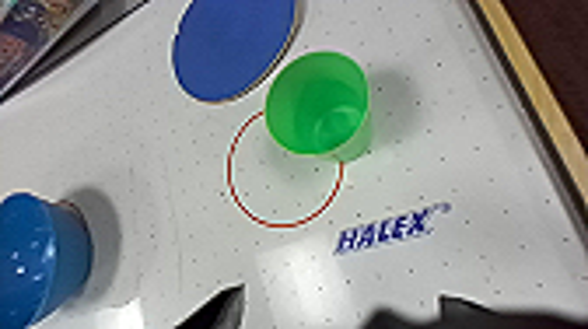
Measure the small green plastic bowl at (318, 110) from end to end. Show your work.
Actual span ≈ 8.2 cm
Edge pixels: (318, 54), (318, 155)
Span in pixels = 155 - 54 = 101 px
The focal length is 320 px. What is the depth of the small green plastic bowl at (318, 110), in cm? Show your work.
Depth = focal length × actual span / span in pixels = 320 × 8.2 / 101 = 26.0 cm
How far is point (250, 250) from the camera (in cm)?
28.1
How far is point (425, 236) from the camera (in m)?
0.223
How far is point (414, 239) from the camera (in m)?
0.225
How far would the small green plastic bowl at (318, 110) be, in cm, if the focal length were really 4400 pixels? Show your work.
Depth = focal length × actual span / span in pixels = 4400 × 8.2 / 101 = 357.2 cm
